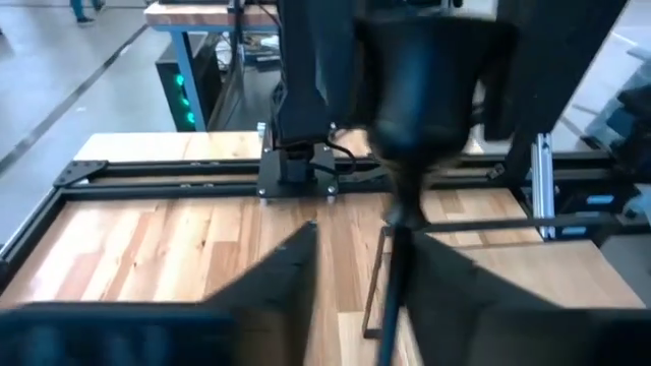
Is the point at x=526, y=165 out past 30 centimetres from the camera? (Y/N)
Y

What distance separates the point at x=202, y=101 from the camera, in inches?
It's about 67.7 inches away.

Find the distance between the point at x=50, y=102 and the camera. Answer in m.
About 2.539 metres.

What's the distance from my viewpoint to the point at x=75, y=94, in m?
Depth: 2.652 metres.

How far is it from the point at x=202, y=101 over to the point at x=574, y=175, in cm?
They're about 163.1 centimetres apart.

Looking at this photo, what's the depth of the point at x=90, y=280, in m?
Looks like 0.421 metres.

